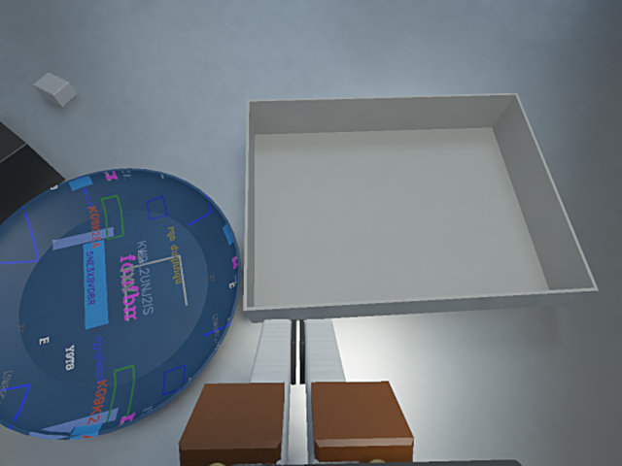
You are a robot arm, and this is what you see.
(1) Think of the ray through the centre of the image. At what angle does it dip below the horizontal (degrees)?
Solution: About 65°
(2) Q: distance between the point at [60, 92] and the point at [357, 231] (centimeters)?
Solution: About 39.9 cm
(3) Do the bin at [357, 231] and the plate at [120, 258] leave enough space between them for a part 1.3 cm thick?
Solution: No
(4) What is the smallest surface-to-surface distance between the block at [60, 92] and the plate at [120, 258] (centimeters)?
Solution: About 13.9 cm
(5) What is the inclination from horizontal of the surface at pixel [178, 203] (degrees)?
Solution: About 32°
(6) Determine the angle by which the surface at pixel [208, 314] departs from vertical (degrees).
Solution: About 61°
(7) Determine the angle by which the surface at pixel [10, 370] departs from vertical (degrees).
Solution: About 59°
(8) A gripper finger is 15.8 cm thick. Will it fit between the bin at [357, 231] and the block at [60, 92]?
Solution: Yes
